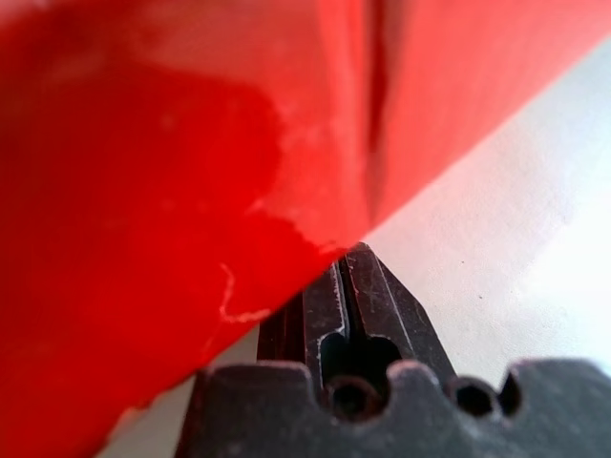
Along the camera's viewing axis, the red cardboard seen at (192,143) is 9 centimeters out.
Looking at the spot at (477,196) and the spot at (122,296), the camera sits closer to the spot at (122,296).
The depth gap between the spot at (15,264) and the farther spot at (524,261) is 3 centimeters.
Looking through the camera, the spot at (109,134) is about 9 centimeters away.
The range from the camera to the spot at (247,120) is 10 centimeters.
The distance between the lens and the spot at (165,275) is 9 centimeters.
